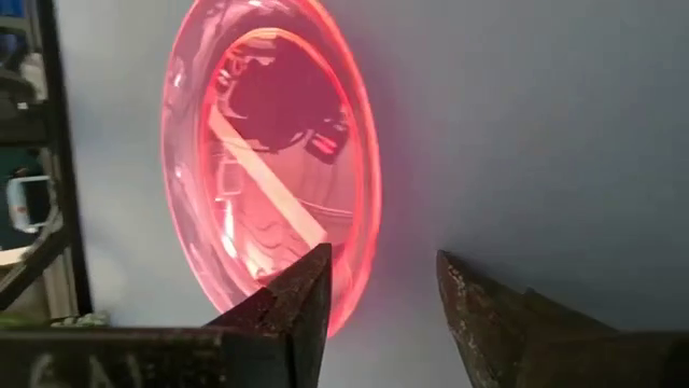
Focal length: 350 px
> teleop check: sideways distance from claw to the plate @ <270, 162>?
Left by 1.8 in.
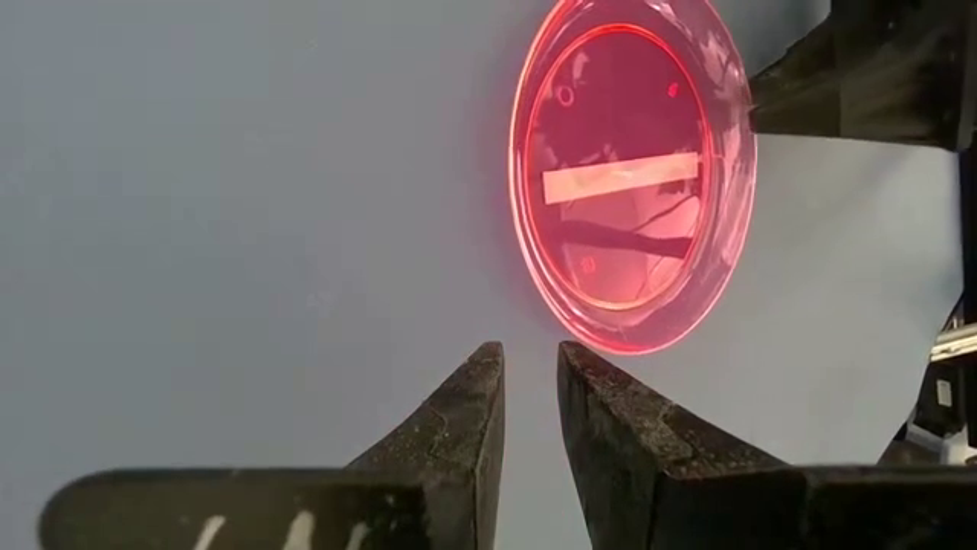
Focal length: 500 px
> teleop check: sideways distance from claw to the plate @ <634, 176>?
Right by 2.0 in.
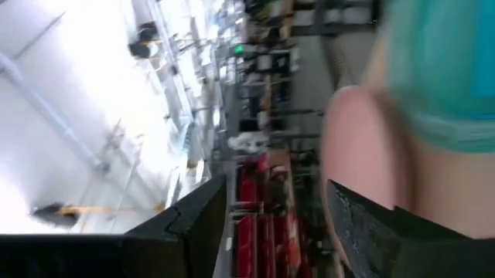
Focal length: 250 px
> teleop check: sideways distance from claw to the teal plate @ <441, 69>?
Right by 4.6 in.
